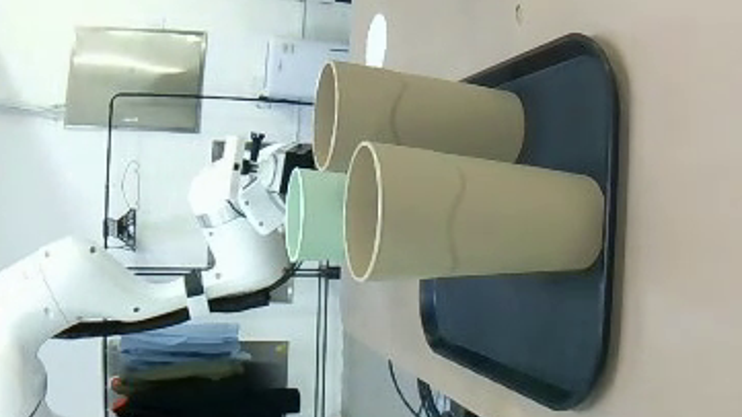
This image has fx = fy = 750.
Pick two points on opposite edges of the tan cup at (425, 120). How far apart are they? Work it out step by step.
Actual span ≈ 17.0 cm
Endpoints: (314, 115), (522, 126)
Apparent span = √((522 - 314)² + (126 - 115)²) = 208 px
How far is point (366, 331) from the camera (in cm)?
101.6
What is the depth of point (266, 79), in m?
4.36
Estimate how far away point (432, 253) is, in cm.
43.9
